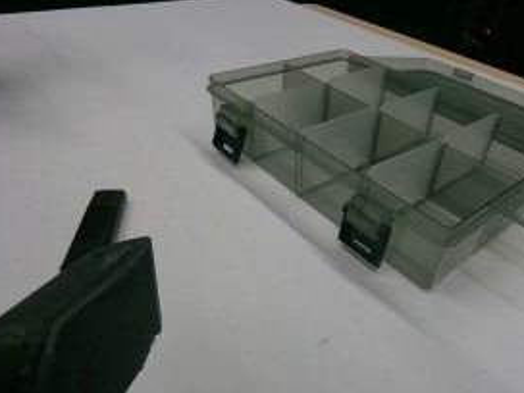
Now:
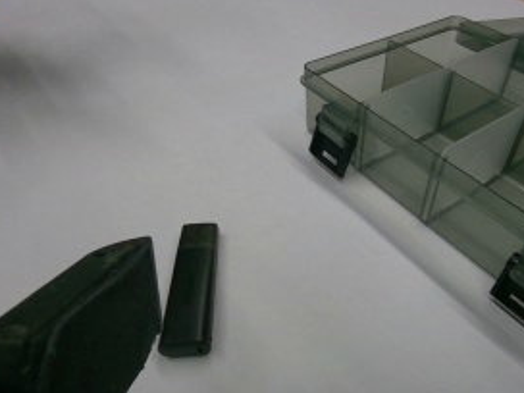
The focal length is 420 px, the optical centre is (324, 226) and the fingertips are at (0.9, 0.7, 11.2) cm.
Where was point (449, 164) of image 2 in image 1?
[307, 141]
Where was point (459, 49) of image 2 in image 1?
[343, 72]
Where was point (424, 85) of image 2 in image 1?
[304, 93]
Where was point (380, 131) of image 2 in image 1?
[263, 123]
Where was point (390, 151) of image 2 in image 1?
[281, 146]
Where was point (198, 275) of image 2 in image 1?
[101, 227]
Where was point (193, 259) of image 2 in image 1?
[99, 215]
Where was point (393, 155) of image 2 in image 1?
[285, 150]
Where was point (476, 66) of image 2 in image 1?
[350, 83]
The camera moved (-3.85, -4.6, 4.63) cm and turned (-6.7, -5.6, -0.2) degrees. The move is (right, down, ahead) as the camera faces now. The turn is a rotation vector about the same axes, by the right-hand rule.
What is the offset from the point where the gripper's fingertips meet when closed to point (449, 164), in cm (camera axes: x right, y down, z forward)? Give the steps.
In image 1: (307, 141)
Lens distortion: small
Without the rotation = (307, 141) rotated by (6.7, 5.6, 0.2) degrees = (349, 88)
Parallax in x = 349 - 449 = -100 px
Pixels from centre = 349 - 324 = 25 px
Depth = (focal length * move right - pixels from centre * move ahead) / parallax = (420 * (-3.85) - 25 * 4.63) / (-100) = (-1617 - 115.75) / (-100) = -1732.75 / (-100) = 17.3 cm
Right of the camera = (x - centre x) * depth / focal length = (449 - 324) * 17.3 / 420 = 5.1 cm
Down from the camera = (y - centre y) * depth / focal length = (164 - 226) * 17.3 / 420 = -2.6 cm
Offset = (right, down, depth) - fingertips = (5.1, -2.6, 17.3) - (0.9, 0.7, 11.2) = (4.2, -3.3, 6.1) cm
Between the fingers? no
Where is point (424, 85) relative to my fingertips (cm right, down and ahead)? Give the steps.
In image 1: (304, 93)
Lens distortion: small
Without the rotation = (304, 93) rotated by (6.7, 5.6, 0.2) degrees = (346, 37)
Parallax in x = 346 - 424 = -78 px
Pixels from centre = 346 - 324 = 22 px
Depth = (focal length * move right - pixels from centre * move ahead) / parallax = (420 * (-3.85) - 22 * 4.63) / (-78) = (-1617 - 101.86) / (-78) = -1718.86 / (-78) = 22.0 cm
Right of the camera = (x - centre x) * depth / focal length = (424 - 324) * 22.0 / 420 = 5.2 cm
Down from the camera = (y - centre y) * depth / focal length = (85 - 226) * 22.0 / 420 = -7.4 cm
Offset = (right, down, depth) - fingertips = (5.2, -7.4, 22.0) - (0.9, 0.7, 11.2) = (4.3, -8.1, 10.8) cm
Between the fingers? no
